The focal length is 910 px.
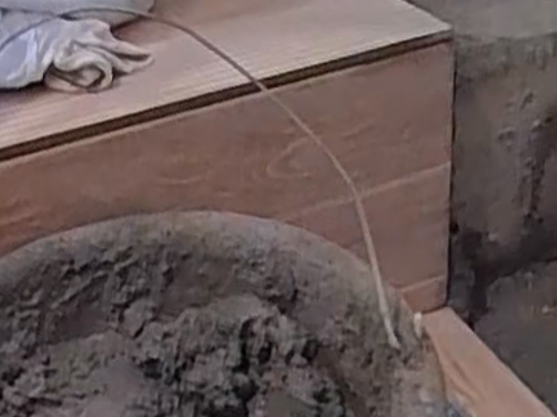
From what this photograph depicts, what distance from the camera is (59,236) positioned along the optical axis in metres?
0.54

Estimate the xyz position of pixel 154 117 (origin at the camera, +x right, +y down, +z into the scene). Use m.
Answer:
(-0.075, -0.055, 0.547)

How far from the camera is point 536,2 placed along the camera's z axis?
82.5 centimetres

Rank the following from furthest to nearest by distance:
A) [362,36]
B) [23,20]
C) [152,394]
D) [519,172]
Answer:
[519,172], [362,36], [23,20], [152,394]

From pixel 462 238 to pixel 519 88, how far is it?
5.06 inches

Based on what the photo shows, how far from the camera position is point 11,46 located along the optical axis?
57.6 centimetres

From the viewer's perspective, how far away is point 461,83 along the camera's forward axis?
26.31 inches

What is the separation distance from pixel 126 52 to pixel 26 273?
167 millimetres

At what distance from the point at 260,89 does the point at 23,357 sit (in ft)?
0.71

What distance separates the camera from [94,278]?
0.55 metres

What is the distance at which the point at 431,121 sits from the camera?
2.074 ft

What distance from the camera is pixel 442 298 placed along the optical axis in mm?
761

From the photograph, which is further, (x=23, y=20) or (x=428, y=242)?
(x=428, y=242)

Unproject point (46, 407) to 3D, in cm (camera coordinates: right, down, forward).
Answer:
(-12.6, 10.8, 49.8)

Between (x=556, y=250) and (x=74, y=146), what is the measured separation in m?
0.47

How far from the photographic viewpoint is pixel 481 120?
70.5cm

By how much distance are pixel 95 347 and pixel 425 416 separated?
0.23 m

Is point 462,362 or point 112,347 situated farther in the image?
point 462,362

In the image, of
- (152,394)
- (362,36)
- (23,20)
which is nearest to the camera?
(152,394)

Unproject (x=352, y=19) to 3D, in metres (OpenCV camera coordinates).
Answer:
(0.054, -0.138, 0.663)

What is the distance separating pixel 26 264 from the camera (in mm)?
529

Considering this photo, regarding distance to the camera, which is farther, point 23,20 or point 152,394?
point 23,20

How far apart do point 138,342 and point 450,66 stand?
285 millimetres
